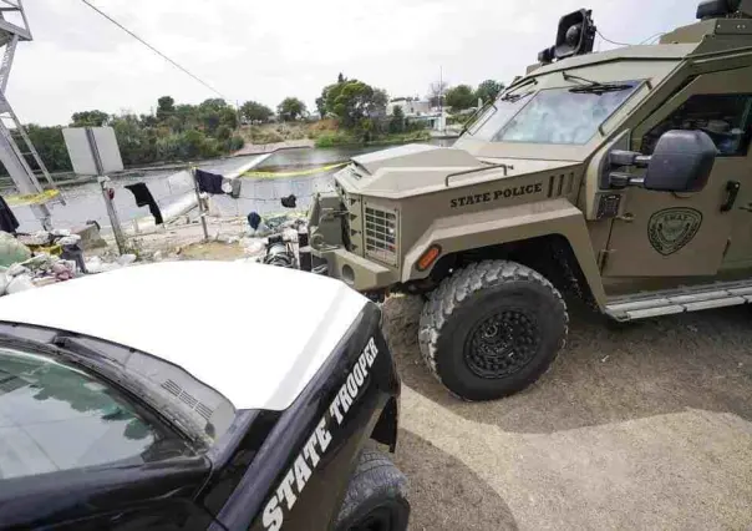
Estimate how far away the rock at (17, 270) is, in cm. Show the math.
Edges: (5, 272), (26, 267)
Actual size ≈ 26.5 cm
Apparent size = √((26 − 5)² + (272 − 267)²) = 22 px
Focal length ≈ 410 px
Depth = focal length × actual size / apparent size = 410 × 26.5 / 22 = 493.9 cm
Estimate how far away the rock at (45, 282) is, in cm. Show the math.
Edges: (34, 285), (57, 279)
Actual size ≈ 28.4 cm
Apparent size = √((57 − 34)² + (285 − 279)²) = 24 px
Depth = focal length × actual size / apparent size = 410 × 28.4 / 24 = 485.2 cm
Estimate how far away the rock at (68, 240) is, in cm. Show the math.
Edges: (57, 241), (80, 239)
Actual size ≈ 34.9 cm
Apparent size = √((80 − 57)² + (241 − 239)²) = 23 px
Depth = focal length × actual size / apparent size = 410 × 34.9 / 23 = 622.1 cm
